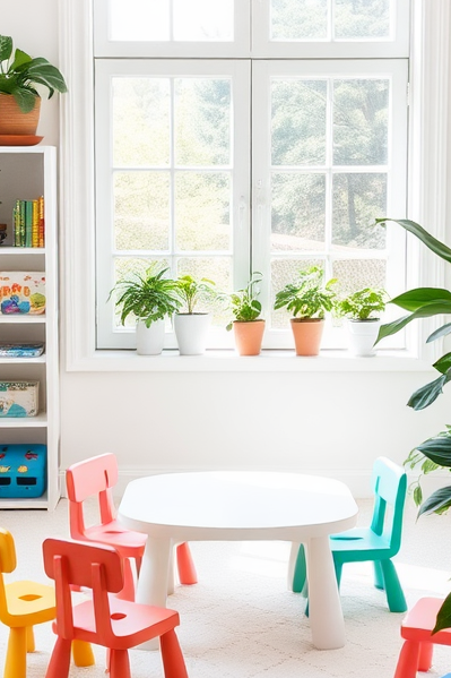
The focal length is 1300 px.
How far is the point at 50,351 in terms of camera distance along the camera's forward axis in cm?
534

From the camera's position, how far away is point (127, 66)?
5.68 metres

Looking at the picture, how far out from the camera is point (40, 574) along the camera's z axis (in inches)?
177

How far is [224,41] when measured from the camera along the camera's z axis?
18.7ft

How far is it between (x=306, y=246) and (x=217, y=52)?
937 mm

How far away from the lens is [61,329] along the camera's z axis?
5.65 m

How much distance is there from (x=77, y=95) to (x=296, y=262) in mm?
1212

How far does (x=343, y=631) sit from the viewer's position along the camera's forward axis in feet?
12.9

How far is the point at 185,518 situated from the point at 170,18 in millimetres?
2694

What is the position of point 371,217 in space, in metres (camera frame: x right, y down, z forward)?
(0.65, -0.54, 5.80)

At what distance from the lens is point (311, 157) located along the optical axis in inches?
226

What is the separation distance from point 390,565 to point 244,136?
2.27 m

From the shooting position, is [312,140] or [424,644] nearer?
[424,644]

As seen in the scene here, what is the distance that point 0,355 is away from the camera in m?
5.39

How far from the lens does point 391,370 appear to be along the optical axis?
5589 mm

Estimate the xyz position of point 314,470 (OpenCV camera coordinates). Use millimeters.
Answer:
(390, 571, 5665)

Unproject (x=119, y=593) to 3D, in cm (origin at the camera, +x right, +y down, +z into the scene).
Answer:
(-28, 67, 347)

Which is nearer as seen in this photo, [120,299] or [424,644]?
[424,644]

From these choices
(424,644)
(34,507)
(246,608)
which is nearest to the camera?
(424,644)

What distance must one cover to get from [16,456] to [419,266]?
1.92 meters

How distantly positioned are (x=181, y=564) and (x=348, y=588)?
58 centimetres

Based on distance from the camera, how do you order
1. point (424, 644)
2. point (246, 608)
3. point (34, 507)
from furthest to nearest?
point (34, 507) > point (246, 608) > point (424, 644)
